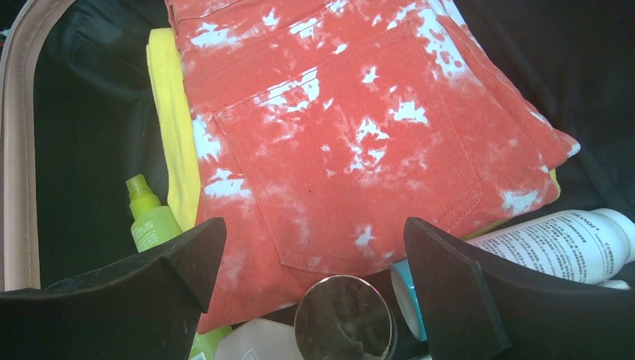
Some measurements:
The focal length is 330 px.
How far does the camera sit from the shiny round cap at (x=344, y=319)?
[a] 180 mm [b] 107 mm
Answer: [a] 180 mm
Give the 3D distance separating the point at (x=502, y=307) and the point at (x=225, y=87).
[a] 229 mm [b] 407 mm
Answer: [a] 229 mm
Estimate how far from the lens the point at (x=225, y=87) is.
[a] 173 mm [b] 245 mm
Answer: [b] 245 mm
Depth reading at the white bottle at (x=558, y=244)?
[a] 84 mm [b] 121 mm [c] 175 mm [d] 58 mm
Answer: [c] 175 mm
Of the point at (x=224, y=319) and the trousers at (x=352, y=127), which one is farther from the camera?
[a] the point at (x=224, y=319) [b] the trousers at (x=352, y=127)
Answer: [b] the trousers at (x=352, y=127)
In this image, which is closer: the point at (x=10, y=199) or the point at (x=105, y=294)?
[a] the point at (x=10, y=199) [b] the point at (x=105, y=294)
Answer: [b] the point at (x=105, y=294)
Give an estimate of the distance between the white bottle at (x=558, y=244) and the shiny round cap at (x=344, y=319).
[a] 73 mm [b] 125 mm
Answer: [b] 125 mm
